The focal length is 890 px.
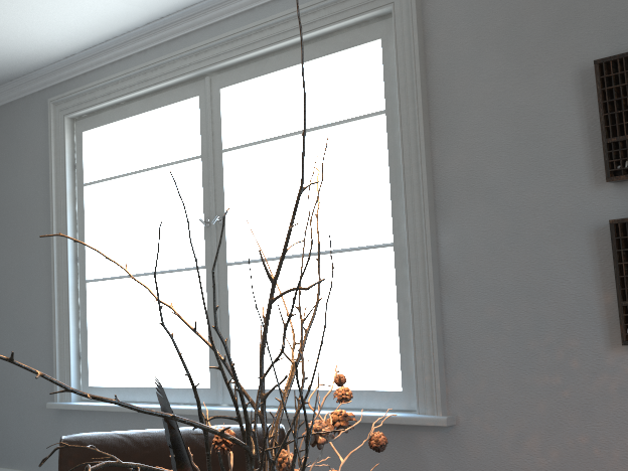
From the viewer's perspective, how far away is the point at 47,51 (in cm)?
493

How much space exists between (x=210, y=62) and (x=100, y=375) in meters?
1.99

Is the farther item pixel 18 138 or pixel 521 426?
pixel 18 138

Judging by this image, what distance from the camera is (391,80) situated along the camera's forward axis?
3.74 meters

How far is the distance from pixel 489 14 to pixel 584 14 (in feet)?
1.22

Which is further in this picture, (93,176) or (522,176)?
(93,176)

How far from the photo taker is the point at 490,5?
342 cm

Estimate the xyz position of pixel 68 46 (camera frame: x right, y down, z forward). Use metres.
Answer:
(-1.35, -1.04, 4.86)

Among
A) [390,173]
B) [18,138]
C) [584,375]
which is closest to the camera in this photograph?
[584,375]

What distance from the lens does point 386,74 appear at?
148 inches

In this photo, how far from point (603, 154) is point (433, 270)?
0.76m

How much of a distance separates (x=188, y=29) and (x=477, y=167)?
182cm

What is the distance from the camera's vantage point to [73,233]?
16.8 feet

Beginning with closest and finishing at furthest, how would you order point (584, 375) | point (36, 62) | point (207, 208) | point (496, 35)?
point (584, 375) < point (496, 35) < point (207, 208) < point (36, 62)

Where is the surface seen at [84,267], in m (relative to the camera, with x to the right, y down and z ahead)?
(-1.32, 0.18, 5.05)

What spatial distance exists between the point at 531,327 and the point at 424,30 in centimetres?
125

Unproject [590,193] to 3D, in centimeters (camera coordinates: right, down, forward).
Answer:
(95, -14, 314)

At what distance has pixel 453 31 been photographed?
3.52 metres

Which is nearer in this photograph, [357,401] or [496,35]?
[496,35]

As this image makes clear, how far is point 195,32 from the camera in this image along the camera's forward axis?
448 cm

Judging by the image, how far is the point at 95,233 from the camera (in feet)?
17.2

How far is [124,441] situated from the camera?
303cm

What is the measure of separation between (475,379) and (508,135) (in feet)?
3.01
